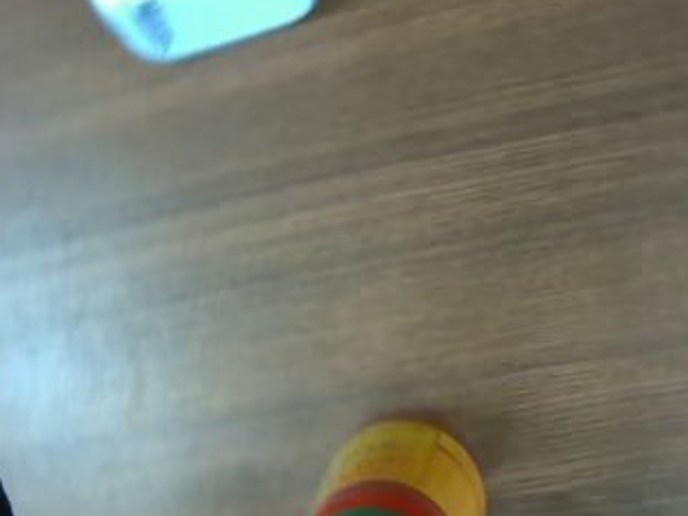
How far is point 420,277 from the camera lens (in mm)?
322

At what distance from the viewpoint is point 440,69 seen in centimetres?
33.0

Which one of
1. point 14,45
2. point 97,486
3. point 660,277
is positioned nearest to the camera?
point 660,277

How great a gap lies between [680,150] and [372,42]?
14.7cm

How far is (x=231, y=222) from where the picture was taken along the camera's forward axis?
0.34 metres

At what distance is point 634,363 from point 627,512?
0.206 feet

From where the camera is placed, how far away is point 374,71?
0.34 meters

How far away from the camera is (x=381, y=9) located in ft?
1.11

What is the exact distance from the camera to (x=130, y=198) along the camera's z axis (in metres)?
0.35

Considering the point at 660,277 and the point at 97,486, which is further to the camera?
the point at 97,486

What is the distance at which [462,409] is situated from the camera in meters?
0.31

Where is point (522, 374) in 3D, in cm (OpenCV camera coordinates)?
(7.8, 5.1, 31.0)

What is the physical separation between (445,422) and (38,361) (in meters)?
0.20

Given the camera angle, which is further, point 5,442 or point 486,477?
point 5,442

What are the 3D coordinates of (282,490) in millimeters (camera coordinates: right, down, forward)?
(-28, 105, 322)

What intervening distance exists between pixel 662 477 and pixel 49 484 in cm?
27.9

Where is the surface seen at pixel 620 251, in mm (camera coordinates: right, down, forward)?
(121, -3, 308)

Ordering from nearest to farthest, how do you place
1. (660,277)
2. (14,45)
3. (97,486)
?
(660,277)
(97,486)
(14,45)

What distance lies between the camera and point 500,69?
326 mm

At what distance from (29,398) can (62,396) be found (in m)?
0.02

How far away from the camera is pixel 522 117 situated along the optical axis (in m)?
0.32

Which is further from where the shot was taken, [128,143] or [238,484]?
[128,143]

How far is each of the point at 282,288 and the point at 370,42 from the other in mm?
123
